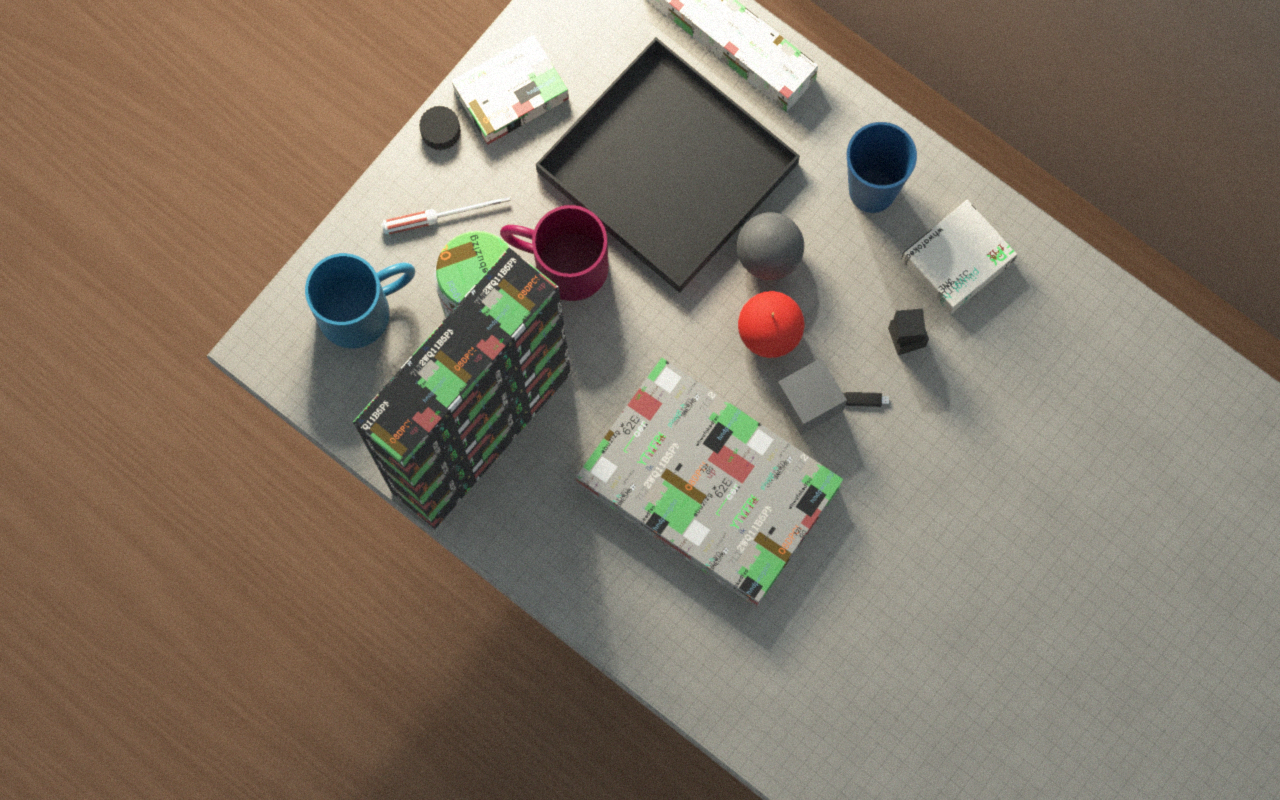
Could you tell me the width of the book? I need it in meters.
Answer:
0.15
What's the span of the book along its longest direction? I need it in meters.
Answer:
0.21
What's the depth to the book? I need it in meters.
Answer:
2.32
